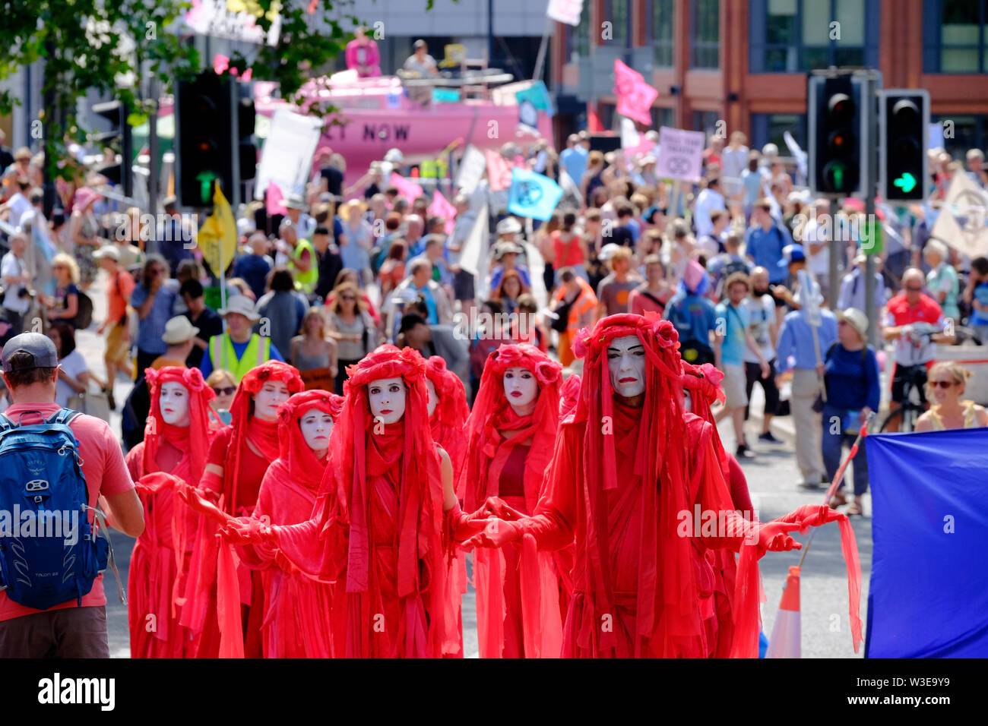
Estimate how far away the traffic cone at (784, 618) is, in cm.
671.1
